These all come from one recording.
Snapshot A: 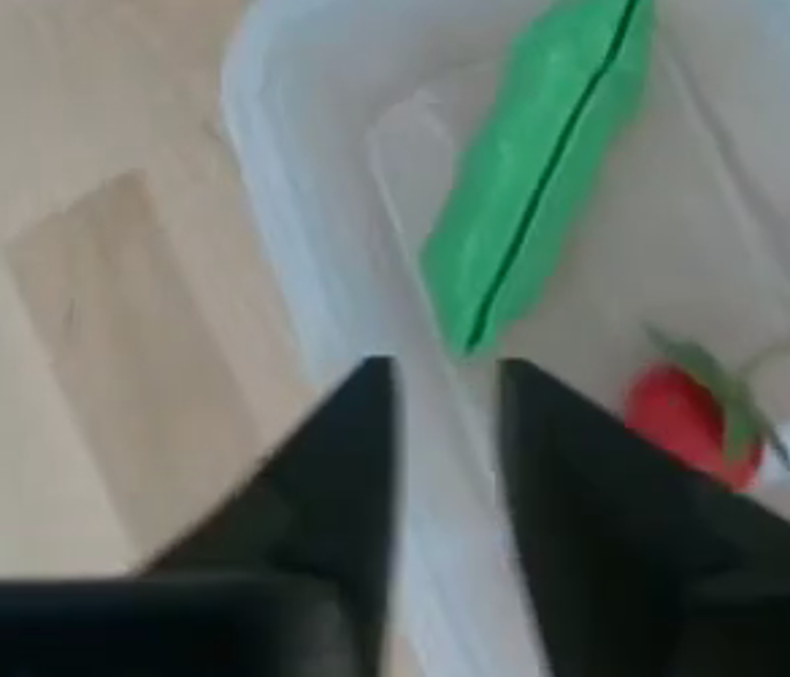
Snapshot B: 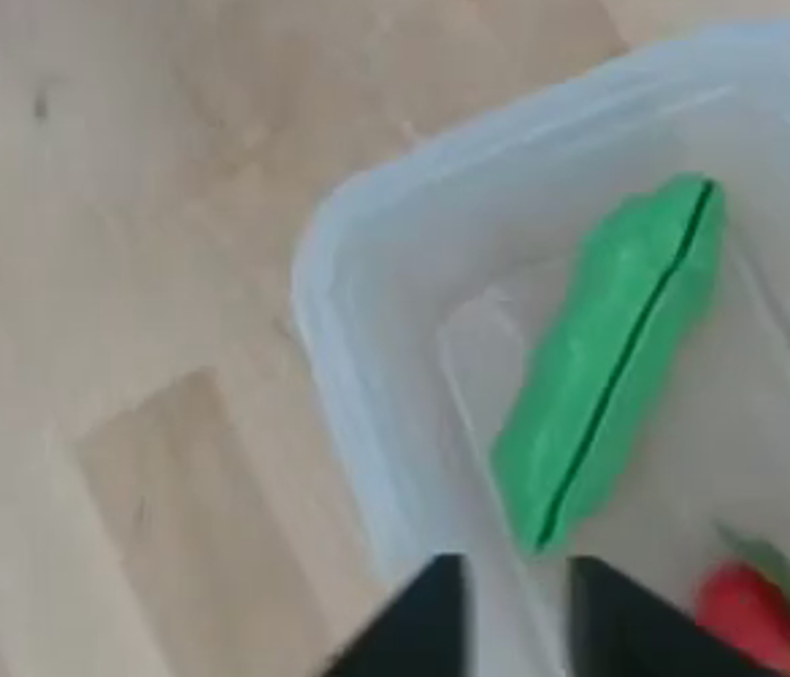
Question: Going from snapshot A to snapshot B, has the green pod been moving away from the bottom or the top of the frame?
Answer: The top

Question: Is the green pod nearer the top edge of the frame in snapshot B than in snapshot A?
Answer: No

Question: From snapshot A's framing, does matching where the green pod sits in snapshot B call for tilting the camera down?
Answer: No

